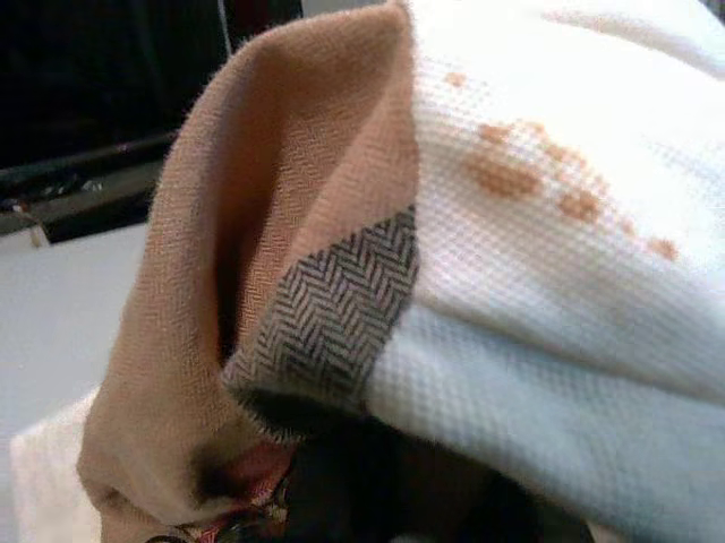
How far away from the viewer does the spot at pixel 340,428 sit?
~72mm
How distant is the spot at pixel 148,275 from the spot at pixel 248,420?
~28mm
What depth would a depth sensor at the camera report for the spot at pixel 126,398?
~81mm
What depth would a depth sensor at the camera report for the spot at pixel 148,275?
~70mm
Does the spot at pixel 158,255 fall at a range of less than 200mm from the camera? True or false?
True
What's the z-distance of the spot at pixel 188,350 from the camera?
~72mm
